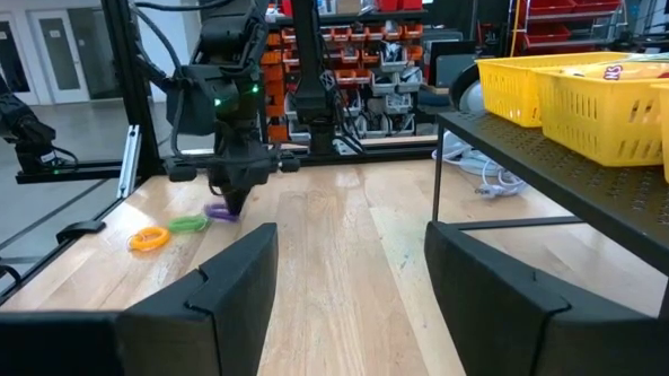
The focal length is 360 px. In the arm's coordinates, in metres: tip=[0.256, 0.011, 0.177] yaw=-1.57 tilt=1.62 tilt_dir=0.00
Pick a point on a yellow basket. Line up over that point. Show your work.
Yellow basket: pixel (600, 112)
Spot straight below the gripper: below the picture
Offset right in the picture: about 0.171 m
Offset up in the picture: about 0.132 m
Picture right, in the arm's axes = (cos(yaw), sin(yaw)) = (cos(-1.57), sin(-1.57)) = (0.001, -1.000)
Picture up, in the arm's axes = (-sin(yaw), cos(yaw)) = (1.000, 0.001)
Move = offset right * picture right + offset up * picture up = 0.171 * (0.001, -1.000) + 0.132 * (1.000, 0.001) = (0.132, -0.171) m
Goal = tip + move = (0.256, 0.011) + (0.132, -0.171) = (0.388, -0.160) m
Length of the move = sqrt(0.132^2 + (-0.171)^2) = 0.216 m
Lined up before moving (within 0.02 m)? 0.216 >= 0.02, so no
